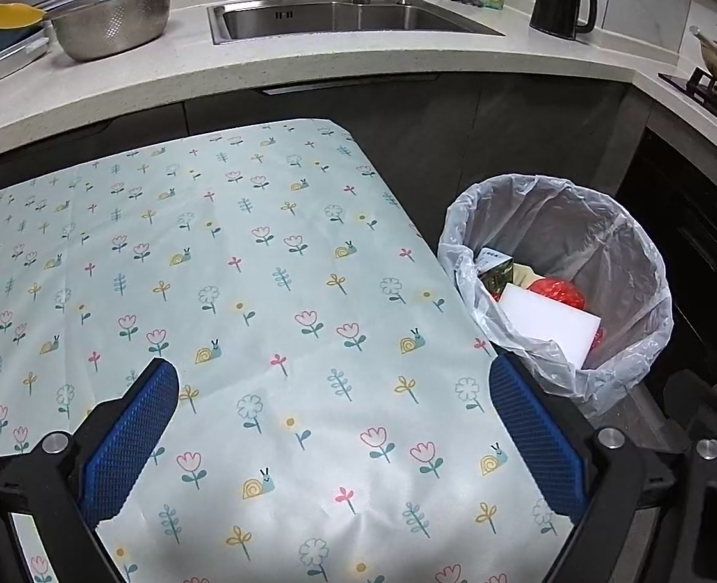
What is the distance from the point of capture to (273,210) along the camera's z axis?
348 mm

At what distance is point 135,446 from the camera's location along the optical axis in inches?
3.23

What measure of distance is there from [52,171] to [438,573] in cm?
63.7

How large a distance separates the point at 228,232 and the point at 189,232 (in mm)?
37

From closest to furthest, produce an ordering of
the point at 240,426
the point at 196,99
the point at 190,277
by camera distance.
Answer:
the point at 240,426 → the point at 190,277 → the point at 196,99

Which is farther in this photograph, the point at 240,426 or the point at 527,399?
the point at 240,426

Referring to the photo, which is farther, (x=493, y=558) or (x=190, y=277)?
(x=190, y=277)

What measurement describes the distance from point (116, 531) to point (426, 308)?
258mm

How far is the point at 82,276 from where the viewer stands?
284 mm

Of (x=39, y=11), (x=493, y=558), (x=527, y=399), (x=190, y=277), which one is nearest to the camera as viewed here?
(x=527, y=399)

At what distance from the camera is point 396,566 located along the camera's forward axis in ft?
0.574

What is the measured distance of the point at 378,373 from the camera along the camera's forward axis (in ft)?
0.827

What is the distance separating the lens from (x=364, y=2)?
2.648 feet

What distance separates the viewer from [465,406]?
0.239 m

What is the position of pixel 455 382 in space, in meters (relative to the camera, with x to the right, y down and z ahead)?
(0.064, 0.060, 0.250)

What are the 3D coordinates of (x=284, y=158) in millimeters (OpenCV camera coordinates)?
(-79, -143, 403)

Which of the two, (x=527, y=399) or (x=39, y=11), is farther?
(x=39, y=11)

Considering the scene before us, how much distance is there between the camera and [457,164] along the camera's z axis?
745mm

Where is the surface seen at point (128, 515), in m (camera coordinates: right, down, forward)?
(-0.130, 0.137, 0.176)

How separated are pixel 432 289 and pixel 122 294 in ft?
0.806

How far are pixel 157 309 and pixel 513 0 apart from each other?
1325 mm

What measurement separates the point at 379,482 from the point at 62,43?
801 mm

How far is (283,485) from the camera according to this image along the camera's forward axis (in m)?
0.202
